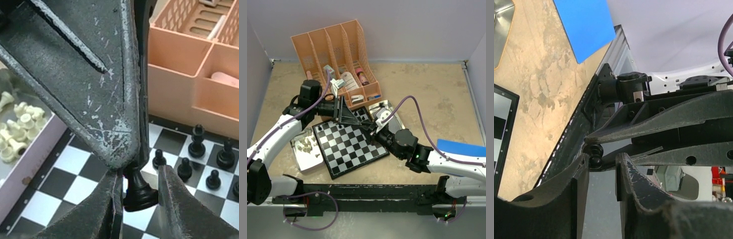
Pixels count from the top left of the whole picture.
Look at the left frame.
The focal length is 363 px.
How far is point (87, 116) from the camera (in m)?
0.131
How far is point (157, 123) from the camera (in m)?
0.435
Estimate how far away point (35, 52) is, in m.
0.136
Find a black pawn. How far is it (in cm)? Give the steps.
Position in the image: (140, 195)
Endpoints: (140, 167), (140, 210)
Size in the image = 210 - 167 = 43 px
Real size: about 1.6 cm
Distance = focal length * real size / size in the image = 363 * 1.6 / 43 = 13.5 cm
